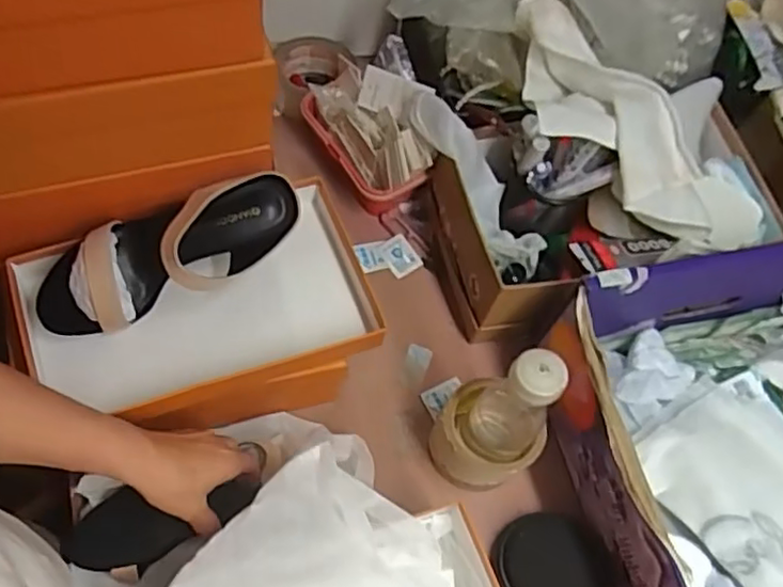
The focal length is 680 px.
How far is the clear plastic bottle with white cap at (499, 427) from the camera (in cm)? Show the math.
Edge pixels: (429, 455), (569, 380)
Real size ≈ 13.6 cm
Apparent size = √((569 − 429)² + (455 − 380)²) = 159 px
Depth = focal length × real size ÷ apparent size = 680 × 13.6 ÷ 159 = 58.2 cm
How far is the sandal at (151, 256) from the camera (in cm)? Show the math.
Edge pixels: (36, 314), (294, 191)
Real size ≈ 24.3 cm
Apparent size = √((294 − 36)² + (314 − 191)²) = 286 px
Depth = focal length × real size ÷ apparent size = 680 × 24.3 ÷ 286 = 57.8 cm
